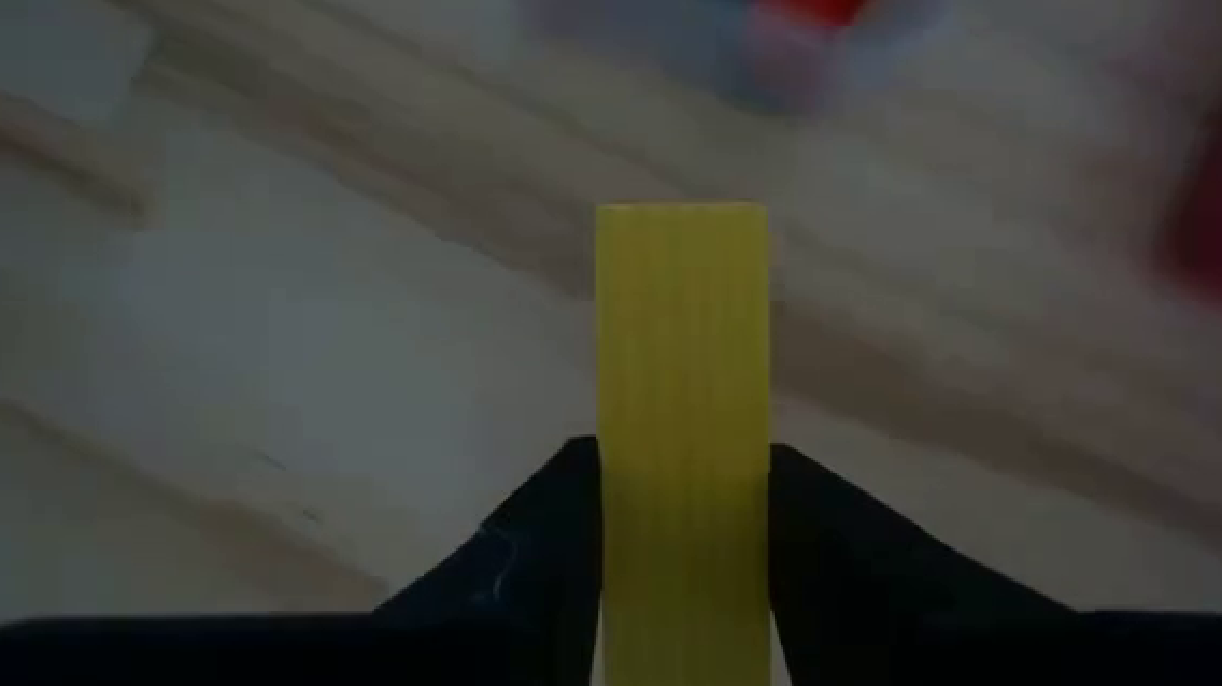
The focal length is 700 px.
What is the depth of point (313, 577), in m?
0.222
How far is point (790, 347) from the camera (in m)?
0.226
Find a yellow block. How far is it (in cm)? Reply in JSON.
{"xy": [683, 250], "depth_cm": 9.4}
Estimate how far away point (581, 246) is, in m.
0.227
